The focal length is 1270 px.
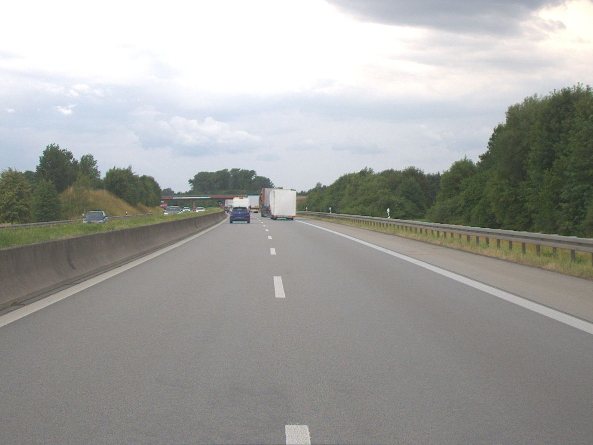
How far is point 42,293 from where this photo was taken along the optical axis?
20.0 m

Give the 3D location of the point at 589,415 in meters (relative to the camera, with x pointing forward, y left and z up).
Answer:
(9.15, -2.10, -1.38)

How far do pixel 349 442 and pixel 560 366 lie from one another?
4357mm

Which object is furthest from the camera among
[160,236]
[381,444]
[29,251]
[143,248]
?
[160,236]

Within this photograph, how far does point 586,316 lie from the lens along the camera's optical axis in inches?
686

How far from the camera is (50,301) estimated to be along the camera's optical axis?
1923 cm

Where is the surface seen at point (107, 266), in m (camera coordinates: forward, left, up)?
(27.98, 4.17, -0.97)

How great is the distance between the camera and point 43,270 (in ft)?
69.4

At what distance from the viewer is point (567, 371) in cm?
1174

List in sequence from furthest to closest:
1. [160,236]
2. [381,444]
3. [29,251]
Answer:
[160,236]
[29,251]
[381,444]

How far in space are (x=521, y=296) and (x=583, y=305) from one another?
2039mm

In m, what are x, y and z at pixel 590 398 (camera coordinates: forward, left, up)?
(10.06, -2.32, -1.38)

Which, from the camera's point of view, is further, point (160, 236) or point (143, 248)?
point (160, 236)

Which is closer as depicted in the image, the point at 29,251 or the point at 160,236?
the point at 29,251

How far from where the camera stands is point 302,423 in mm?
8873

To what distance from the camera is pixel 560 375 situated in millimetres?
11319

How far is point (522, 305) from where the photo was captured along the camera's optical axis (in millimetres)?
18946

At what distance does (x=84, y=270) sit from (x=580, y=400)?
16.5 m

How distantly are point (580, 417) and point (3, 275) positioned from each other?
433 inches

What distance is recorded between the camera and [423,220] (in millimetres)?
60868

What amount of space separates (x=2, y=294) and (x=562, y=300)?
858cm

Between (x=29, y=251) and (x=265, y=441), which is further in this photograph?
(x=29, y=251)

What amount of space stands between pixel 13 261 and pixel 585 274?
13.1 m
